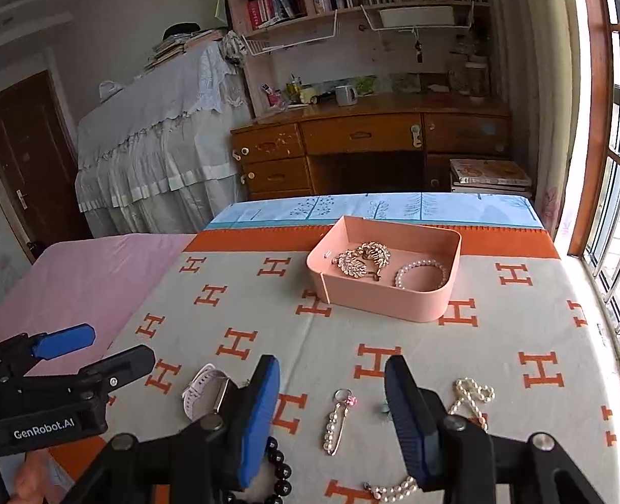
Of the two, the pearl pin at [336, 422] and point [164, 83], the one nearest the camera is the pearl pin at [336, 422].
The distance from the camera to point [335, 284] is 354 mm.
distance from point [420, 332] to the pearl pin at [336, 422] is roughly 133 mm
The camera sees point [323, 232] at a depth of 521 mm.
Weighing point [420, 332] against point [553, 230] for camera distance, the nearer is point [420, 332].
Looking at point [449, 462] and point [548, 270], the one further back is point [548, 270].
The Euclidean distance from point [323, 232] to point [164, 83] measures 1509 mm.
